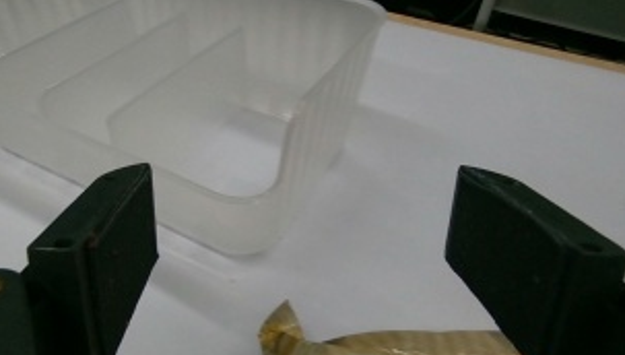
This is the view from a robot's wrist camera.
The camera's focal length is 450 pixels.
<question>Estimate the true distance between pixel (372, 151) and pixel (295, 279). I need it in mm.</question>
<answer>116mm.</answer>
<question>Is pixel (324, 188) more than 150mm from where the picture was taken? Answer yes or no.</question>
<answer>Yes.</answer>
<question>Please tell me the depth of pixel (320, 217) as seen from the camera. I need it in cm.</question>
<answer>25.8cm.</answer>
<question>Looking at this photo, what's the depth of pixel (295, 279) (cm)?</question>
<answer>22.5cm.</answer>
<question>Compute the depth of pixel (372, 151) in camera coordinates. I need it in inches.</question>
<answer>12.0in.</answer>
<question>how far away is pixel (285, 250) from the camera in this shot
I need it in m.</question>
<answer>0.238m.</answer>
